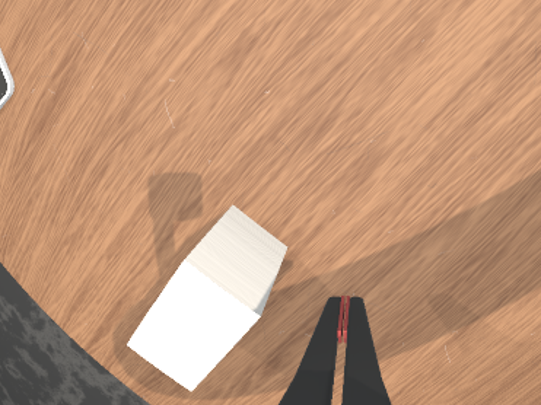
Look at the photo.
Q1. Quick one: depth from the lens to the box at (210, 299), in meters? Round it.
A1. 0.21

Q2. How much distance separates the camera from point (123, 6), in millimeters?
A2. 264

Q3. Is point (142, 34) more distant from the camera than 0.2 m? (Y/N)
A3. Y

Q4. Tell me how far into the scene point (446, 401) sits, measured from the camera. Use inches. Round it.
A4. 12

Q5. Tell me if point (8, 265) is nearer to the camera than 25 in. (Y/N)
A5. Y

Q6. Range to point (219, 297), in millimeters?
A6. 211

